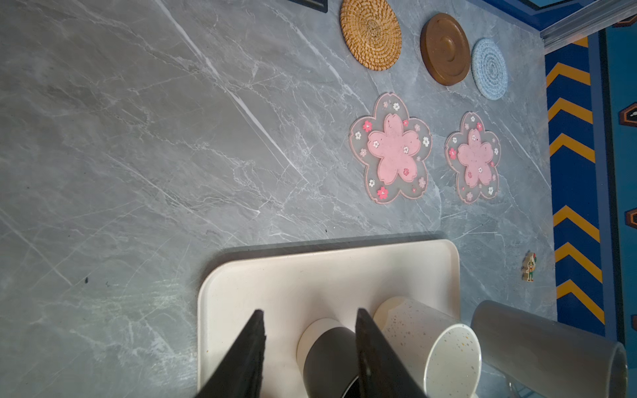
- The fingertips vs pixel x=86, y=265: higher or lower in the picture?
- In the picture, the fingertips appear lower than pixel x=86, y=265.
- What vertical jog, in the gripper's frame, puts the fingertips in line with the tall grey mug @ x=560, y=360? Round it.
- For the arm to point straight at the tall grey mug @ x=560, y=360, its up/down shift in the gripper frame is 16 cm down.
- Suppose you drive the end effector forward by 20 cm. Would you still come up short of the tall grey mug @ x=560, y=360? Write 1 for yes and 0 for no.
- 0
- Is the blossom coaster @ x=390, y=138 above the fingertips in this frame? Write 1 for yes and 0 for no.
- 1.
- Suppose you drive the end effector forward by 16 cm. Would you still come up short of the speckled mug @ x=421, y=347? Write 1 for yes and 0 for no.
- 0
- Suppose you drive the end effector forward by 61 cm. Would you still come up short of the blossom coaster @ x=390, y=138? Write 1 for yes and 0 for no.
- 0
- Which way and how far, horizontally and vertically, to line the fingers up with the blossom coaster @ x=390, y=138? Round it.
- 12 cm to the right and 1 cm up, then it's aligned.
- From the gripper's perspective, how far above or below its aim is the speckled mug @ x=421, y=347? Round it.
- Move 14 cm down.
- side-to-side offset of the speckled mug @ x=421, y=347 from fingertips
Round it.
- About 12 cm to the right, I think.
